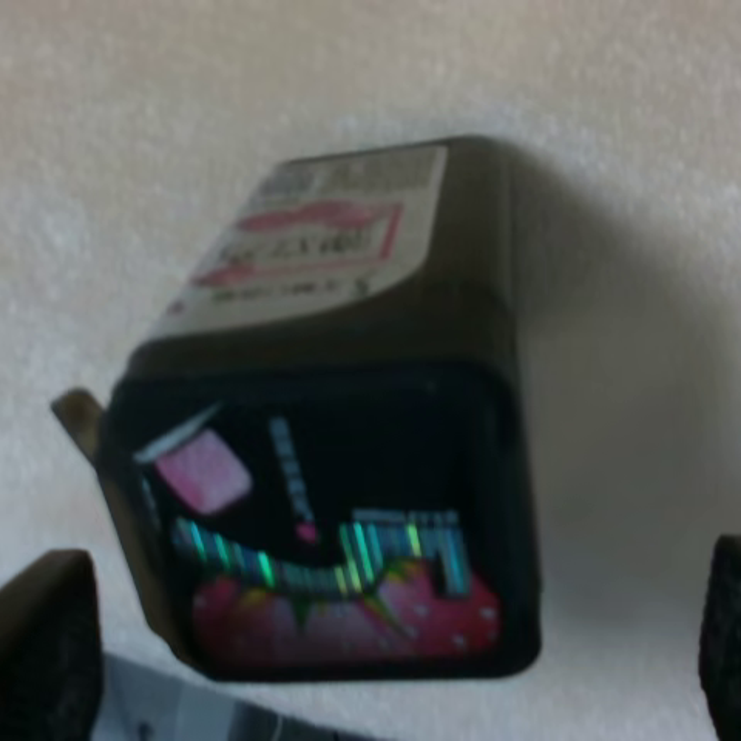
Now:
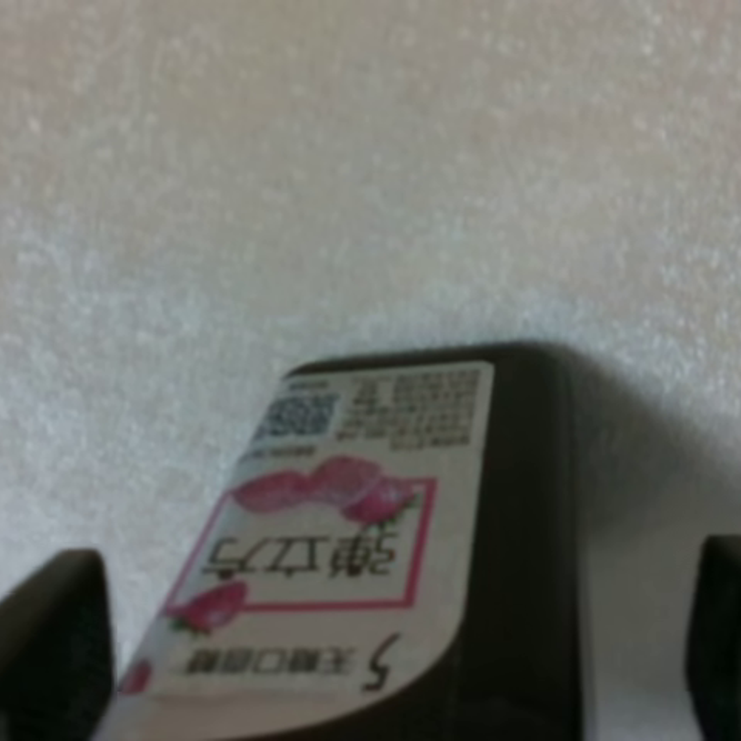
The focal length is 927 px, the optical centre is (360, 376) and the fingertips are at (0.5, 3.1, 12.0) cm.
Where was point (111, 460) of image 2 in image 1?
[113, 268]
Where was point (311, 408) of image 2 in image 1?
[294, 180]
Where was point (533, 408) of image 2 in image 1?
[479, 167]
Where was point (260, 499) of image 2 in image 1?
[257, 225]
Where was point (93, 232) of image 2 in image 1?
[100, 45]
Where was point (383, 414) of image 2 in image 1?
[356, 178]
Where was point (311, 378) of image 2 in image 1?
[293, 167]
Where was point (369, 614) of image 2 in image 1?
[352, 265]
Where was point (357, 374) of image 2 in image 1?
[332, 161]
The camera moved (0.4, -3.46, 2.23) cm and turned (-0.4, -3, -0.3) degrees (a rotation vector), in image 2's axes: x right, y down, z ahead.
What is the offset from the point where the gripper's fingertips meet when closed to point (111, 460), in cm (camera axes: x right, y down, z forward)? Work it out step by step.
Same point in image 1: (113, 268)
Lens distortion: small
With the camera's turn undone = (113, 268) rotated by (0.4, 3, 0.3) degrees = (165, 262)
Disparity in y = 262 - 460 = -198 px
Pixels from centre = 262 - 376 = -114 px
Depth = (focal length · move down - pixels from centre · move ahead) / disparity = (927 · (-3.46) - (-114) · 2.23) / (-198) = (-3207.42 - (-254.22)) / (-198) = -2953.2 / (-198) = 14.9 cm
Right of the camera = (x - centre x) · depth / focal length = (111 - 360) · 14.9 / 927 = -4.0 cm
Down from the camera = (y - centre y) · depth / focal length = (460 - 376) · 14.9 / 927 = 1.4 cm
From the fingertips = (right, down, depth) - fingertips = (-4.0, 1.4, 14.9) - (0.5, 3.1, 12.0) = (-4.5, -1.7, 2.9) cm
Between the fingers? no
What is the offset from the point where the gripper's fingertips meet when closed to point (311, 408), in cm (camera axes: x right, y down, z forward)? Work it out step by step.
Same point in image 1: (294, 180)
Lens distortion: small
With the camera's turn undone = (294, 180) rotated by (0.4, 3, 0.3) degrees = (344, 173)
Disparity in y = 173 - 408 = -235 px
Pixels from centre = 173 - 376 = -203 px
Depth = (focal length · move down - pixels from centre · move ahead) / disparity = (927 · (-3.46) - (-203) · 2.23) / (-235) = (-3207.42 - (-452.69)) / (-235) = -2754.73 / (-235) = 11.7 cm
Right of the camera = (x - centre x) · depth / focal length = (311 - 360) · 11.7 / 927 = -0.6 cm
Down from the camera = (y - centre y) · depth / focal length = (408 - 376) · 11.7 / 927 = 0.4 cm
From the fingertips = (right, down, depth) - fingertips = (-0.6, 0.4, 11.7) - (0.5, 3.1, 12.0) = (-1.1, -2.7, -0.3) cm
Between the fingers? no
